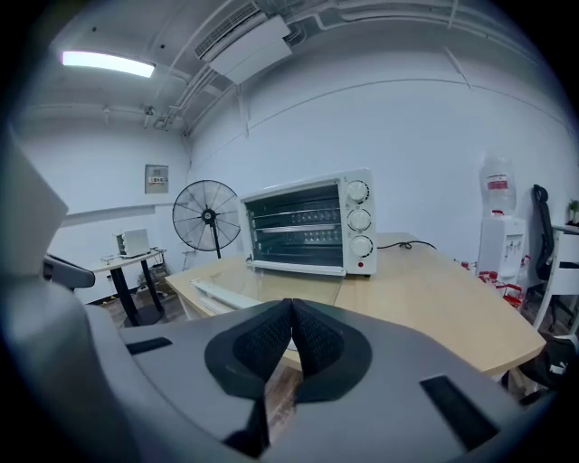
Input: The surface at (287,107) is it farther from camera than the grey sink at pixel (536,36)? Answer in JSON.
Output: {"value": null}
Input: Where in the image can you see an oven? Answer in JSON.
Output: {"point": [308, 226]}
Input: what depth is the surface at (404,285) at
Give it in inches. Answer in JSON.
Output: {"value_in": 10.3}
